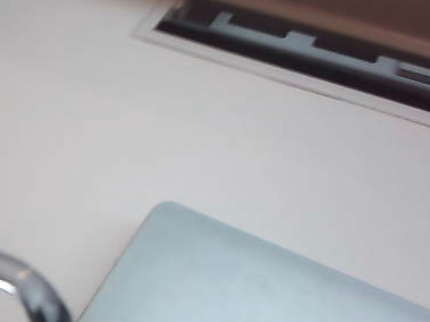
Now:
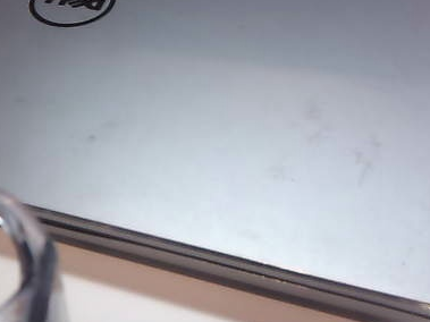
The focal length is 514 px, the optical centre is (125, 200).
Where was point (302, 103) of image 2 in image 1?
out of view
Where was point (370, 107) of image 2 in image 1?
out of view
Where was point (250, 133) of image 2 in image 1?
out of view
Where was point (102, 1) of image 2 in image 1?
out of view
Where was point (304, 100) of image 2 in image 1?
out of view
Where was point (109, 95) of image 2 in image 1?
out of view
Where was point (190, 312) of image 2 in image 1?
out of view
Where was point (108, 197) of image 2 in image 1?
out of view
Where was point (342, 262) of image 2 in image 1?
out of view
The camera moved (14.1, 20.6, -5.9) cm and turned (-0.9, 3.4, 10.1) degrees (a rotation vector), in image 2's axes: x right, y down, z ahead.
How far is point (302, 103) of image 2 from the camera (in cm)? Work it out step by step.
Match in image 1: out of view, so can't triangulate
Depth ≈ 18.9 cm
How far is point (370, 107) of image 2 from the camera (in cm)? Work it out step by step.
Match in image 1: out of view, so can't triangulate
Depth ≈ 18.5 cm
